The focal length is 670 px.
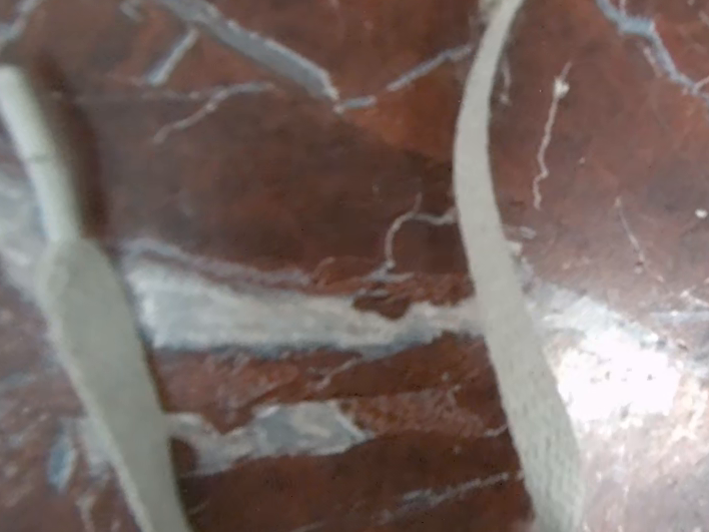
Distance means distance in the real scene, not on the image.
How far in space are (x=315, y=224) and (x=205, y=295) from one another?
0.015 meters

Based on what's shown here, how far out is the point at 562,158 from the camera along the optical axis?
8.3 centimetres

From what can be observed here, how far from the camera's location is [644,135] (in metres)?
0.082

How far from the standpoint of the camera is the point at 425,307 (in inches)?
3.59

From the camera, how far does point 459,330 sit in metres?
0.092

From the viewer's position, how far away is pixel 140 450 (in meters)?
0.099

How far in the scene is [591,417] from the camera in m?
0.098

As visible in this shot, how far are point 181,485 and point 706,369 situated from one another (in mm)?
75

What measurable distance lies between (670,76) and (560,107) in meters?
0.015

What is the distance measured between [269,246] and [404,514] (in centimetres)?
4.3

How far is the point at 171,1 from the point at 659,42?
5.6 cm

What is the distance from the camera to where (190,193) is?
8.6 centimetres

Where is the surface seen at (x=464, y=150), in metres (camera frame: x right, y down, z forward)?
(0.014, -0.013, 0.083)

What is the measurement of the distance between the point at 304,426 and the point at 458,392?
0.021 metres

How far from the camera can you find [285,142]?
0.275 feet

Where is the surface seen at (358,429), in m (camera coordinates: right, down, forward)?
(0.002, 0.021, 0.098)

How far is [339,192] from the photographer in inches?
3.38

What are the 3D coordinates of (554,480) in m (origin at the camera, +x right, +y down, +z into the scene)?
(0.028, 0.029, 0.094)
